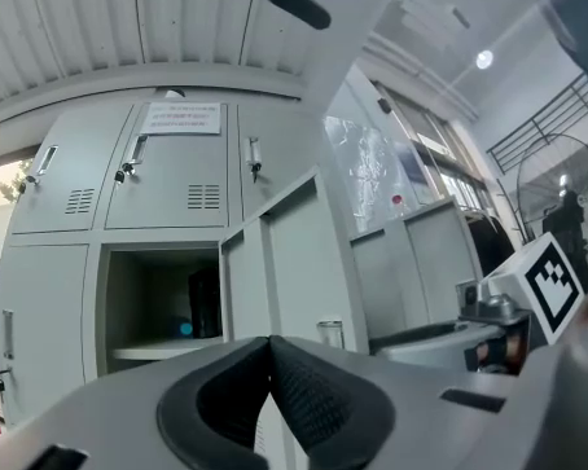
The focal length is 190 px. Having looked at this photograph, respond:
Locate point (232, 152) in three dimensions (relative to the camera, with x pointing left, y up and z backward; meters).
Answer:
(0.150, 0.209, -0.455)

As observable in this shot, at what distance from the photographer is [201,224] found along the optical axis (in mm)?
363

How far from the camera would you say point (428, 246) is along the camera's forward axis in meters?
0.341

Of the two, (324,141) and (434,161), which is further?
(434,161)

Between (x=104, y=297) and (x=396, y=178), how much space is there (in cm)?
102.7

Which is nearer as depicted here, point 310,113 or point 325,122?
point 310,113

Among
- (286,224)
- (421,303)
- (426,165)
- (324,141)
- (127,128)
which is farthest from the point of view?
(426,165)

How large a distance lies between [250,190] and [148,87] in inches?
55.50

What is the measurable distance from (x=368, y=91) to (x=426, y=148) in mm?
1320

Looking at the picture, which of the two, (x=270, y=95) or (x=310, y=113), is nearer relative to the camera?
(x=310, y=113)

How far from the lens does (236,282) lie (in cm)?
32.6

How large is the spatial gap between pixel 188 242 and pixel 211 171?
0.178 m

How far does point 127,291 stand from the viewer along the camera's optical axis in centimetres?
36.1

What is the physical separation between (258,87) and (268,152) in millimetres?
1166

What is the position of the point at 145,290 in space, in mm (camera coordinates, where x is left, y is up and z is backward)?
(451, -169, -485)

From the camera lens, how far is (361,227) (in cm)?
62.0

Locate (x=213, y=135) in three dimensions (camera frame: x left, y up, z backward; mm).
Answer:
(205, 264, -456)

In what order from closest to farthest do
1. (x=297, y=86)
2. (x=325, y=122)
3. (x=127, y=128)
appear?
(x=127, y=128)
(x=325, y=122)
(x=297, y=86)

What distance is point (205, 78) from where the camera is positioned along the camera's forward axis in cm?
107.2

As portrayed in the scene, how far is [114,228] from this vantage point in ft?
0.968

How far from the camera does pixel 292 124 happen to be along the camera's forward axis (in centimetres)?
57.0

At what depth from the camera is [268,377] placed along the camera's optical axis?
9.6 centimetres

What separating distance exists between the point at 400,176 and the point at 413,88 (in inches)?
175.02
